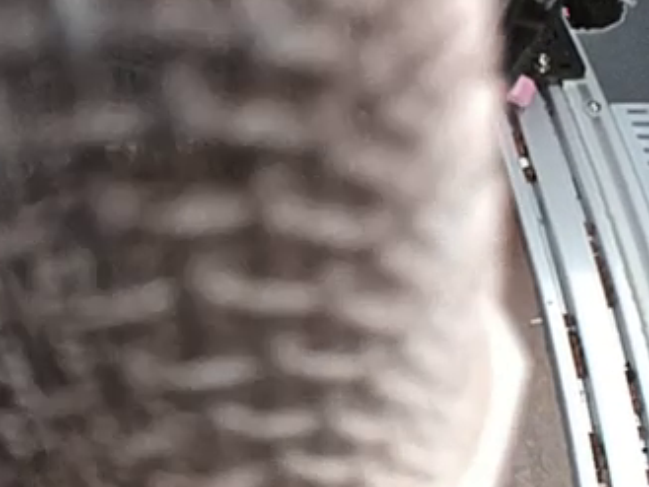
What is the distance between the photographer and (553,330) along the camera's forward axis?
14.02 inches

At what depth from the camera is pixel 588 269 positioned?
373mm

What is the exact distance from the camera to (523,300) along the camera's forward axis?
0.365 meters

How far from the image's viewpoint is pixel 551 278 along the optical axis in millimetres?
371

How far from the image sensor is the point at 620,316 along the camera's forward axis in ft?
1.176

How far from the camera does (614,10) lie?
477 mm

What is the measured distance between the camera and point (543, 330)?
356 mm

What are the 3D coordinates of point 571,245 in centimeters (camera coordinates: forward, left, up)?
(38.1, -14.8, -0.2)

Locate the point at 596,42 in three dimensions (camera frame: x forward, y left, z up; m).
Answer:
(0.461, -0.208, 0.149)

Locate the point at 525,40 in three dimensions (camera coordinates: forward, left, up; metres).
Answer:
(0.155, -0.051, 0.050)

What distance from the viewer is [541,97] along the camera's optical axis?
43.9 cm

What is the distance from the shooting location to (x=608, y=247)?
37.8 cm
